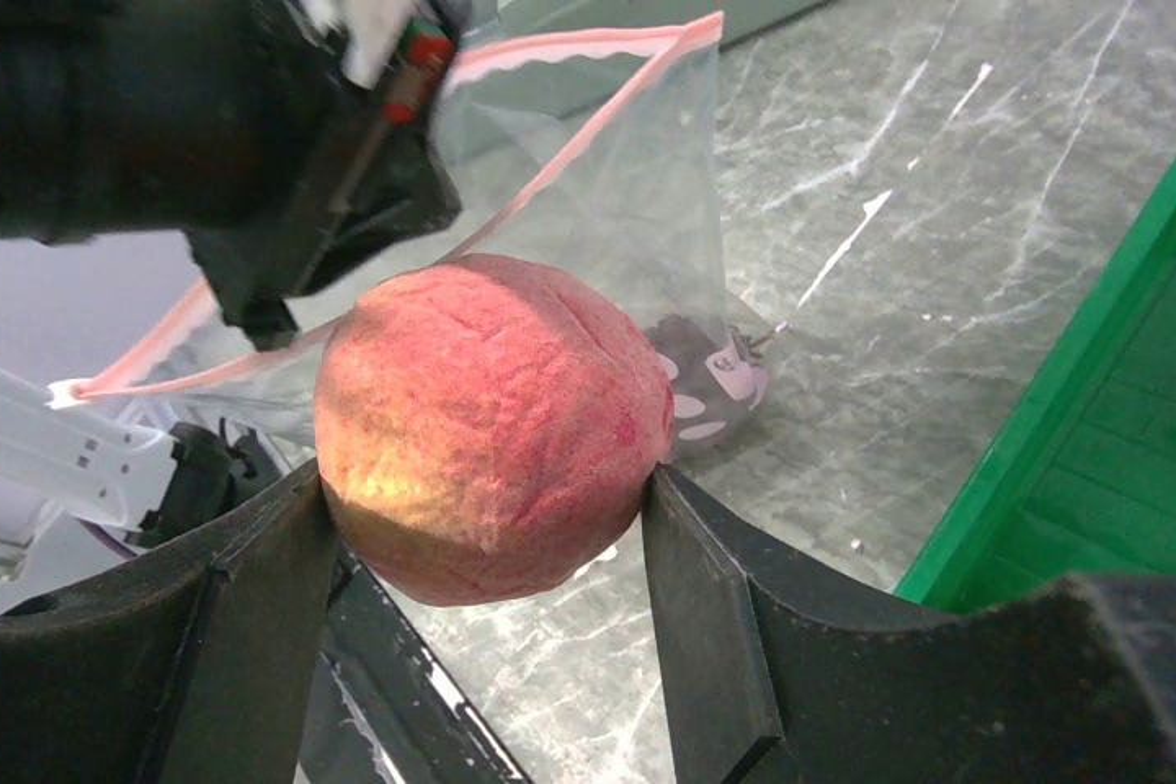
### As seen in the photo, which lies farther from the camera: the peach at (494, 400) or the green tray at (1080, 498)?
That would be the green tray.

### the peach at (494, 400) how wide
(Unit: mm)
Close to 68 millimetres.

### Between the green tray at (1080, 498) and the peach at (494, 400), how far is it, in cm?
Close to 36.6 centimetres.

